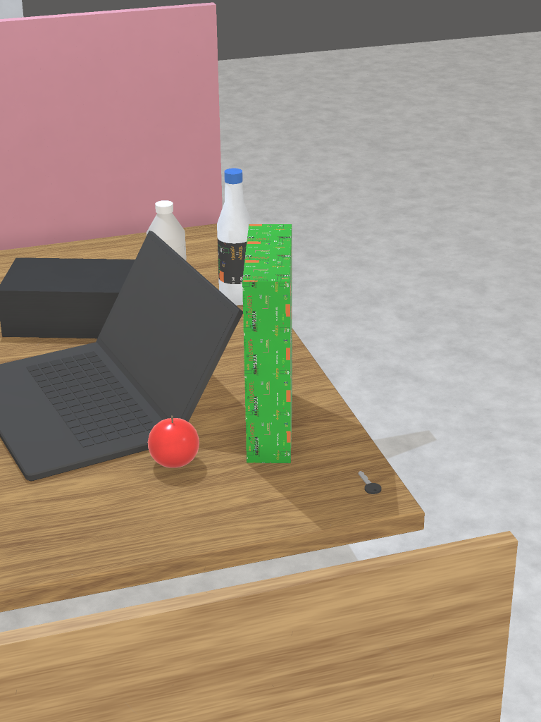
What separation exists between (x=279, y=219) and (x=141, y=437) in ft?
8.89

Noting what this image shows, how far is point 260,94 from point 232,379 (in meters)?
4.00

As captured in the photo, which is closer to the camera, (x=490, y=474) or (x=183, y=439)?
(x=183, y=439)

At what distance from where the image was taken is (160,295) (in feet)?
6.27

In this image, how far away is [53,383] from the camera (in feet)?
6.28

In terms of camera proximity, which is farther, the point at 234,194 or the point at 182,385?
the point at 234,194

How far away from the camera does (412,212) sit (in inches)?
175.37

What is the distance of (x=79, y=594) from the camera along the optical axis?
5.016ft

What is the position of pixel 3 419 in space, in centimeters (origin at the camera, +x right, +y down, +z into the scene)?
(-38.4, 8.5, 182.1)

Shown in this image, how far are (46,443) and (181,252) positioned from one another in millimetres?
516

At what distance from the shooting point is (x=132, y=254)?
237.4cm

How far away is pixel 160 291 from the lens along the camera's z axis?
75.44 inches

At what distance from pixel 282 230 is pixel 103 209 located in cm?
75.4

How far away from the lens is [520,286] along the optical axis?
3.90 metres

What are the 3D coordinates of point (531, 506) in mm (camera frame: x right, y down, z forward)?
(590, 329, 2866)

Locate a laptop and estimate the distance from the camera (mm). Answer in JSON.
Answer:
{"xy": [119, 371], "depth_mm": 1946}

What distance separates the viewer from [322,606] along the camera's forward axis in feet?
4.44

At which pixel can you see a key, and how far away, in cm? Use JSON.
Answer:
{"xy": [369, 485], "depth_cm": 167.9}

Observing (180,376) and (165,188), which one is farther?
(165,188)
